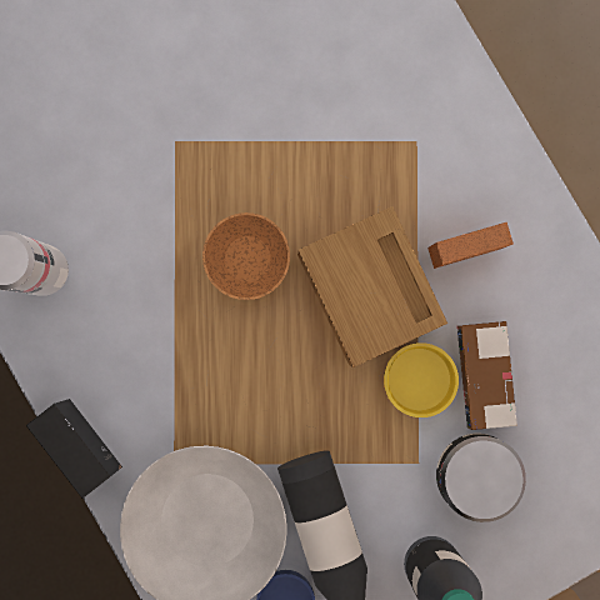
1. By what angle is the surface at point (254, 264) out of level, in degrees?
0 deg
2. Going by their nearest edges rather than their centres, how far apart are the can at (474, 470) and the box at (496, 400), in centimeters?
0.6 centimetres
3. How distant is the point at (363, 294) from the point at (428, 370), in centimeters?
11.7 centimetres
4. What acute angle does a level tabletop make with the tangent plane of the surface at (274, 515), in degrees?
54 deg
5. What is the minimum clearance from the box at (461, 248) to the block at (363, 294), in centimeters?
2.1 centimetres
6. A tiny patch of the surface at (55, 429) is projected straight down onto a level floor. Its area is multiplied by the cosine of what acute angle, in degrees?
0 deg
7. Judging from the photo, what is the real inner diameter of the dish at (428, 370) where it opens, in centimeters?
6.9 centimetres
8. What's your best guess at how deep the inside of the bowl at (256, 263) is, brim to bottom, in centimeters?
3.5 centimetres
